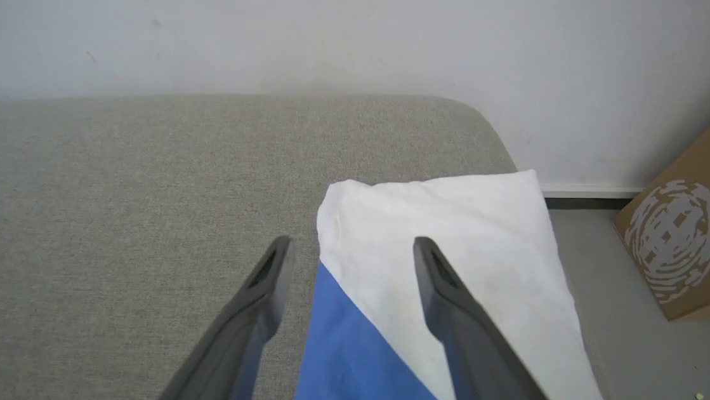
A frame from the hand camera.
The distance between the lens and the white wall @ 332,30 is 42.7 cm.
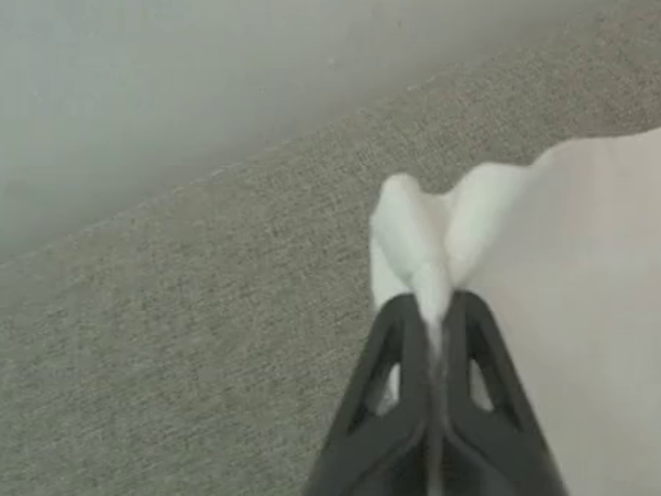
The distance between the lens and the surface at 469,82 is 24.1 cm.
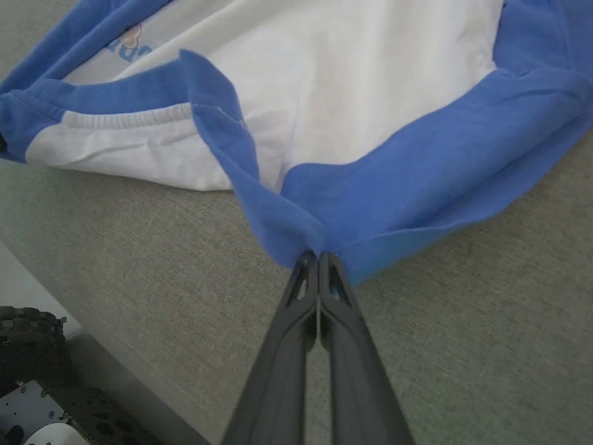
The distance between the lens and the fabric @ 419,179 is 13.1 cm.
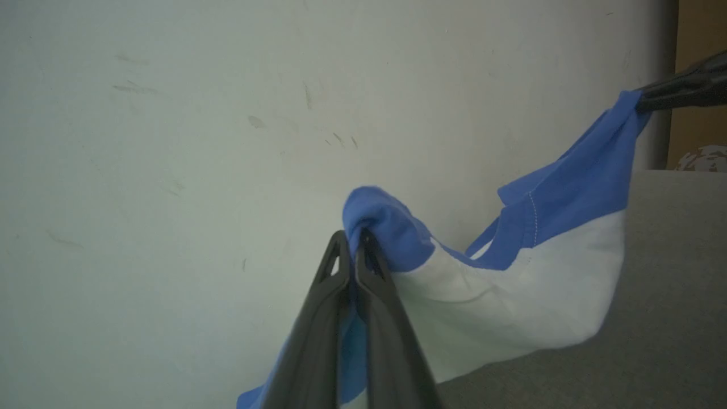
The distance between the lens and the scuffed white wall @ 170,142 is 23.1 cm.
